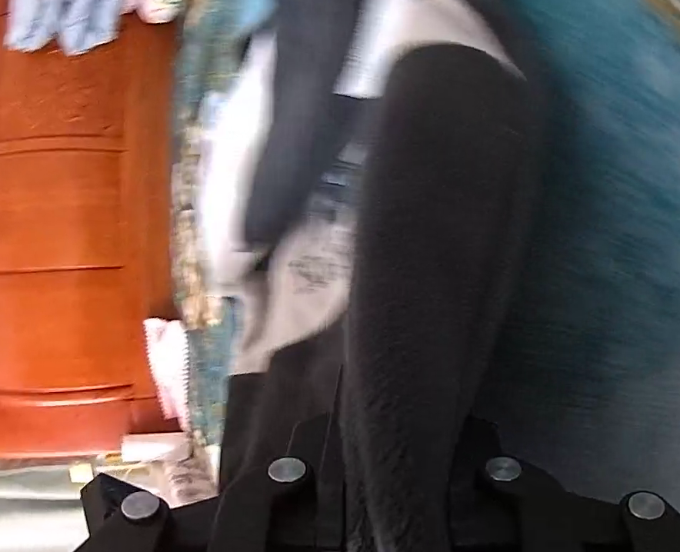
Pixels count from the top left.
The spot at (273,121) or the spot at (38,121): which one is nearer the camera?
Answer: spot at (273,121)
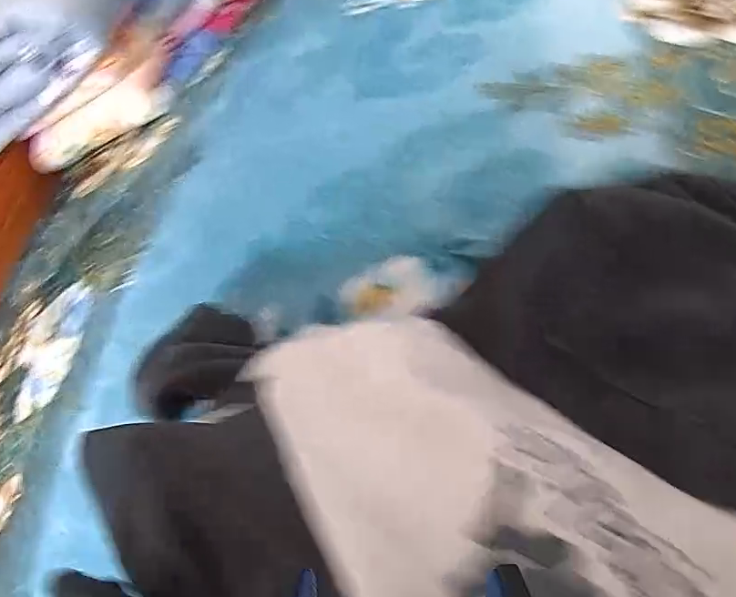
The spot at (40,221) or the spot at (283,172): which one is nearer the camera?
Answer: spot at (283,172)
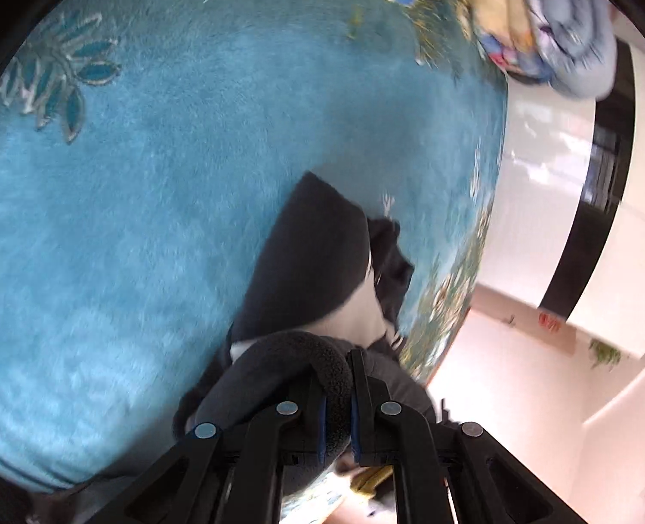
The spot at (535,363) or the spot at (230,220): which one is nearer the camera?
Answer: spot at (230,220)
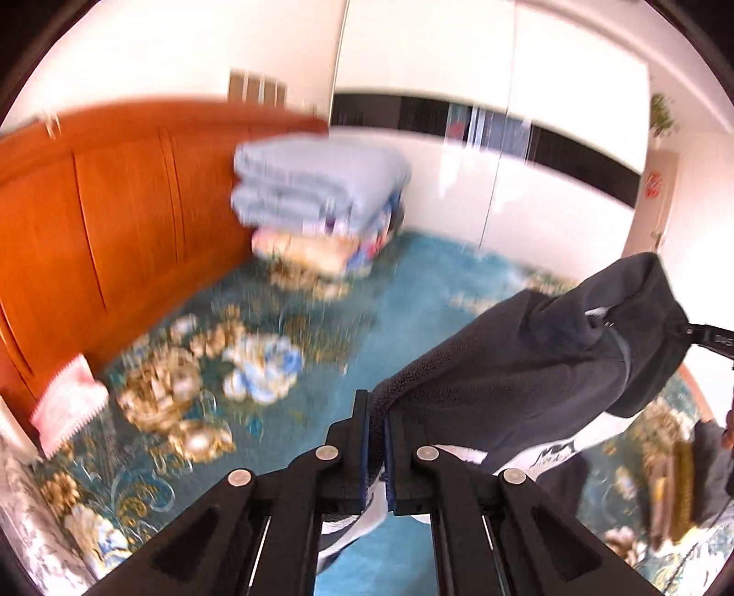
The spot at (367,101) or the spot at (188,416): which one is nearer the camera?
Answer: spot at (188,416)
